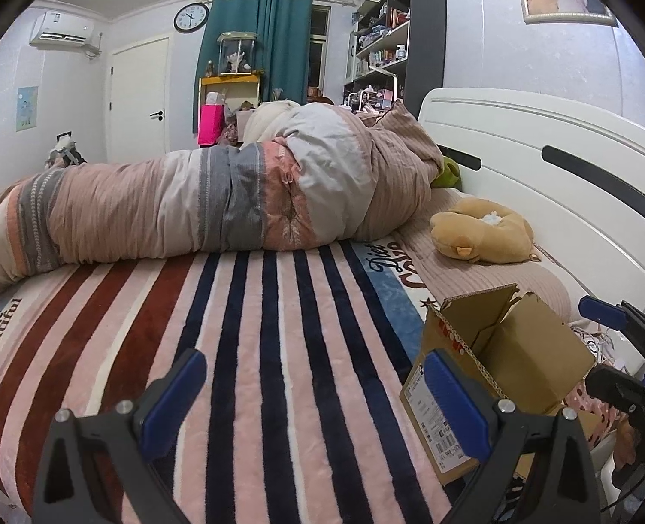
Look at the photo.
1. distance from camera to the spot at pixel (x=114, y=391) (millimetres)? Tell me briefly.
Around 255 mm.
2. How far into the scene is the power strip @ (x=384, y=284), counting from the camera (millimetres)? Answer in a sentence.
This image doesn't seem to have a power strip in it.
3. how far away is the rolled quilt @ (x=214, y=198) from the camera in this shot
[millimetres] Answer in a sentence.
I'd say 526 mm.
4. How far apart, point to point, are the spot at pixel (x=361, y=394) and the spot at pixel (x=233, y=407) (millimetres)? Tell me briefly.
Around 174 mm, point to point.
